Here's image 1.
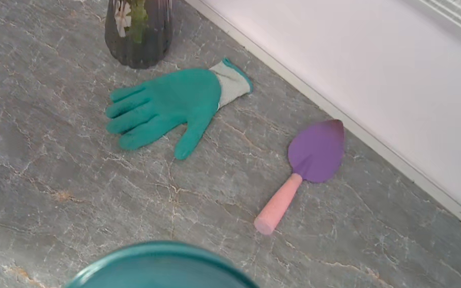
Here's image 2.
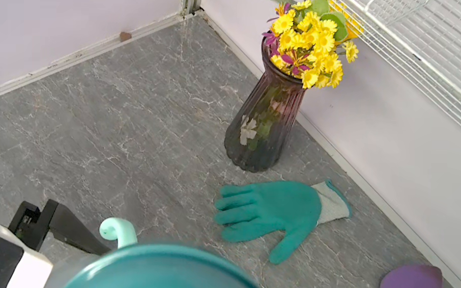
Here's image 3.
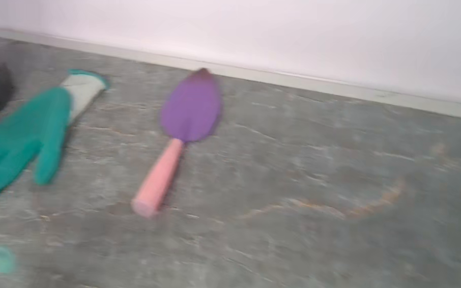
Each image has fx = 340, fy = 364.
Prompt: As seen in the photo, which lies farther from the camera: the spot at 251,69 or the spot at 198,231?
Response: spot at 251,69

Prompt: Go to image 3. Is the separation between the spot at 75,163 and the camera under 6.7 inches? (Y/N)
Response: N.

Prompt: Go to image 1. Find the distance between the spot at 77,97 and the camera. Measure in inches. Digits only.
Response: 18.4

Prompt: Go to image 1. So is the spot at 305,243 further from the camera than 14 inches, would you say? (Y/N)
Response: Y.

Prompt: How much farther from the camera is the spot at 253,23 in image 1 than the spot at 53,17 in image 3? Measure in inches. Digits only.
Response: 3.0

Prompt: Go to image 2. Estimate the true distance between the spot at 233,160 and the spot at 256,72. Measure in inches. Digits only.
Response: 8.5

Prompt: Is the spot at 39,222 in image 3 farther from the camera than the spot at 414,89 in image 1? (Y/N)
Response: N.

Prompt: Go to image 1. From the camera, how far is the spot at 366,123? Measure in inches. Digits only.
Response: 22.2

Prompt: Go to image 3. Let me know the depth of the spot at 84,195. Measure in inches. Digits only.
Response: 14.8

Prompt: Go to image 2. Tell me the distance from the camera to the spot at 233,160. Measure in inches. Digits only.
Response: 23.8

